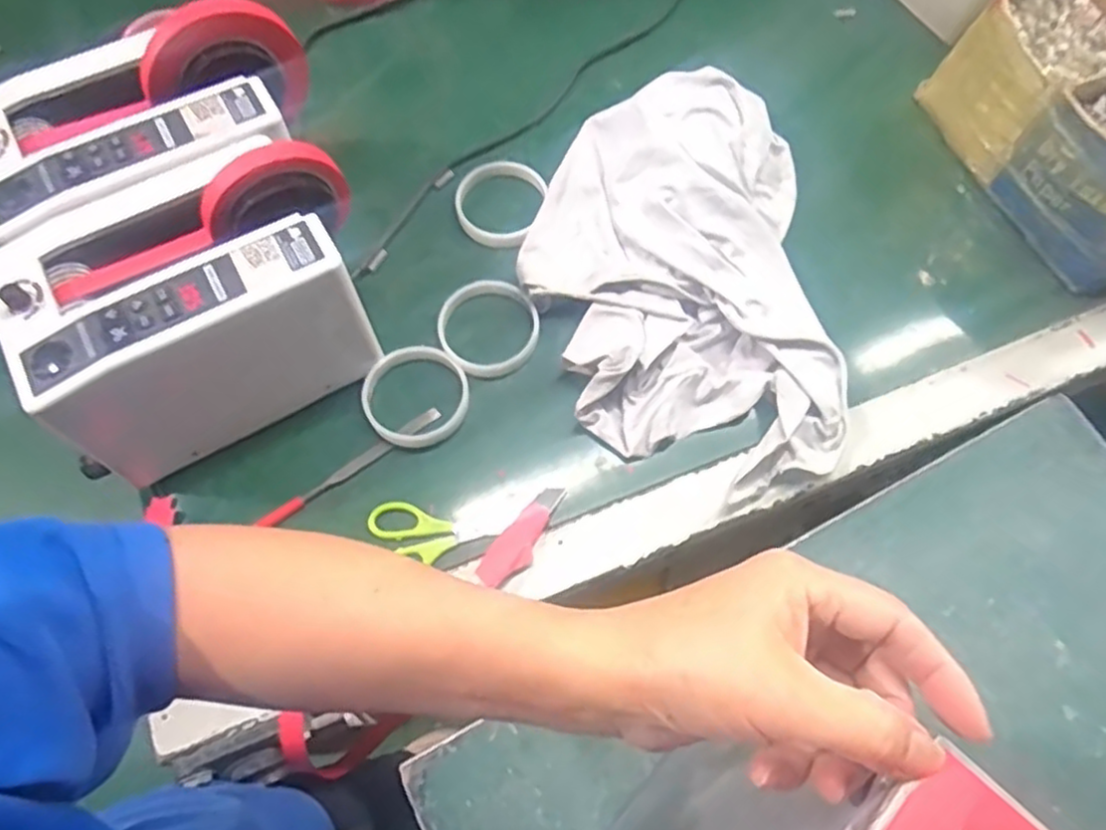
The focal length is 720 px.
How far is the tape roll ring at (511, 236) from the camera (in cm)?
64.9
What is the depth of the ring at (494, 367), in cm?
60.5
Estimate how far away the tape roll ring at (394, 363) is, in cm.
58.0
